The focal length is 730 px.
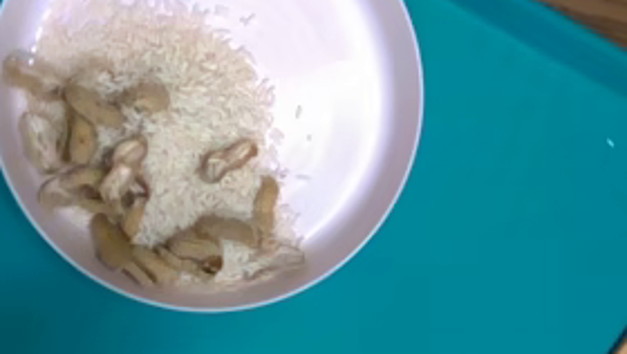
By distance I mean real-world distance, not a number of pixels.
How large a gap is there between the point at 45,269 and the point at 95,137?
65 mm

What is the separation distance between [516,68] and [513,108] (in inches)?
0.78

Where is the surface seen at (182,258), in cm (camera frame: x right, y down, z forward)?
(-5.6, 3.5, 31.0)

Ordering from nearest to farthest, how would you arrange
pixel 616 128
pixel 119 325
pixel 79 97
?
pixel 79 97 → pixel 119 325 → pixel 616 128

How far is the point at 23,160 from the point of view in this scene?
29.8 centimetres

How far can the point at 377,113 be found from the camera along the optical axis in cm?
34.1

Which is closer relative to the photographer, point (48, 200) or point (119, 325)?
point (48, 200)

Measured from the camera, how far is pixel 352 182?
1.120 ft

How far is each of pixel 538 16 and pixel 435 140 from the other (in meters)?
0.08

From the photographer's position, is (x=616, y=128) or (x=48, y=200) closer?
(x=48, y=200)

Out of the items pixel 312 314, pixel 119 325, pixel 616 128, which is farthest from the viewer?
pixel 616 128

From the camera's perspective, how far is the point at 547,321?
0.38 metres

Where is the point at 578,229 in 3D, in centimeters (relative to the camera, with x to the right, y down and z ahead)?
(13.8, 2.8, 38.3)

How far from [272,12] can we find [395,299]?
14.9cm

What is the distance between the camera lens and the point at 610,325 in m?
0.39

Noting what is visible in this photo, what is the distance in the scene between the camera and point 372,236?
1.161 feet

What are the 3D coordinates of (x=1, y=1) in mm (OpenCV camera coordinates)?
(-125, -70, 289)

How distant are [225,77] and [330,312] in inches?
4.81

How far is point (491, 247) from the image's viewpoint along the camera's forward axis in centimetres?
37.1

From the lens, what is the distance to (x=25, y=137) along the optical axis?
0.30 m

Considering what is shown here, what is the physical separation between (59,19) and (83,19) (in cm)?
1.0

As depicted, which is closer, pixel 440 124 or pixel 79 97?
pixel 79 97

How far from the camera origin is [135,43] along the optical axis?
311mm
